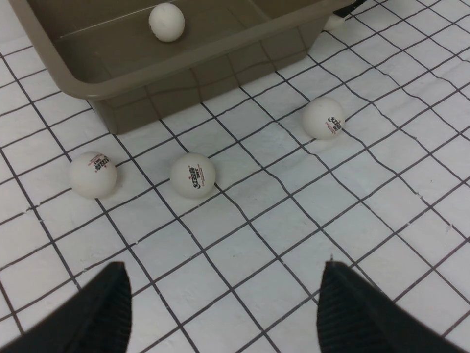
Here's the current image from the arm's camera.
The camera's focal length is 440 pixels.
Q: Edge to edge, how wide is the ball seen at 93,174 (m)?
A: 0.04
